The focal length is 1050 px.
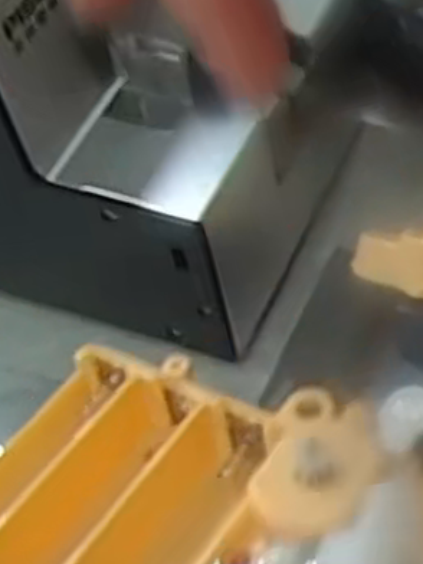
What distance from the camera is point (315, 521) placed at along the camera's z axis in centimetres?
17.3

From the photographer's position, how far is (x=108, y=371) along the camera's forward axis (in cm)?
22.0

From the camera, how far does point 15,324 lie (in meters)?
0.394

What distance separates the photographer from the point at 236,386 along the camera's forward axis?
0.361 m

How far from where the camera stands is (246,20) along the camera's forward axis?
5.70 inches

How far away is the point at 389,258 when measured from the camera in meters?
0.319

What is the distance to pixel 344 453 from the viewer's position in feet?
0.595

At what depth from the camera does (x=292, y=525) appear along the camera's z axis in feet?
0.574

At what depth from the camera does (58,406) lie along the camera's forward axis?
21.7cm
